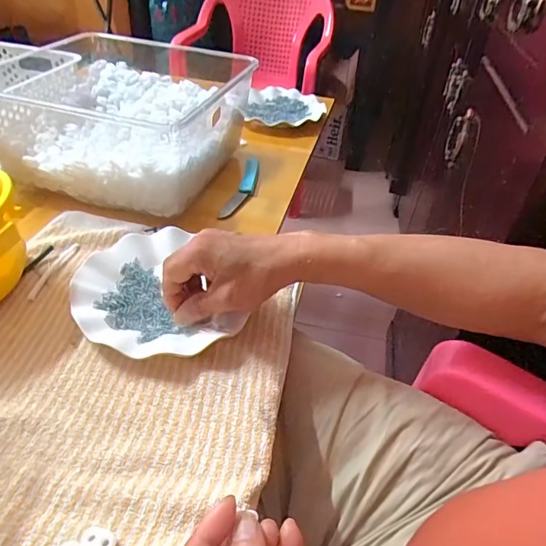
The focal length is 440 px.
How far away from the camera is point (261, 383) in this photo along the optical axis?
0.390 m

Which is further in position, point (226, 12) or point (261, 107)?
point (226, 12)

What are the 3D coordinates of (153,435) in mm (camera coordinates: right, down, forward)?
(-95, 129, 345)

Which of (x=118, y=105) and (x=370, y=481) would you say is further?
(x=118, y=105)

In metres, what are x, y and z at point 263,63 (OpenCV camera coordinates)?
(-0.034, -0.743, 1.577)

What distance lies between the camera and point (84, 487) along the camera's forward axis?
31.0 cm

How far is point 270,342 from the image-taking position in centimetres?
42.4

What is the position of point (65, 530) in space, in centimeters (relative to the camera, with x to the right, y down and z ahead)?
(-14.0, 17.4, 29.0)

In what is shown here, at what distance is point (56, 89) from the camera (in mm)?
665

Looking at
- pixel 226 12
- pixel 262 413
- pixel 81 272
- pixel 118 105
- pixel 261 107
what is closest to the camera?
pixel 262 413

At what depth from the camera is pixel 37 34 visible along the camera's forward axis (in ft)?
7.795

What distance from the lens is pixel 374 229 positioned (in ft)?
5.170

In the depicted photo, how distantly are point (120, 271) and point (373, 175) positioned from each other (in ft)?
4.478

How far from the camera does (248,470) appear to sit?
0.330m

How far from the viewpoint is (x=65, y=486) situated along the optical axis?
0.311 m

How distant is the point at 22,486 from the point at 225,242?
236 mm

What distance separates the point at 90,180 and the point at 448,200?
134.9 cm

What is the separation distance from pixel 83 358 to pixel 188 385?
4.01 inches

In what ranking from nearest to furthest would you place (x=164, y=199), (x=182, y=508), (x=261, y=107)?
(x=182, y=508)
(x=164, y=199)
(x=261, y=107)

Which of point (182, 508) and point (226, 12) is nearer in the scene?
point (182, 508)

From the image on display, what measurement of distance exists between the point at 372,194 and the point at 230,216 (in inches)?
44.26

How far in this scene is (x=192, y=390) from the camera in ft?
1.244

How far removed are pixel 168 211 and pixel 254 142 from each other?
0.291 metres
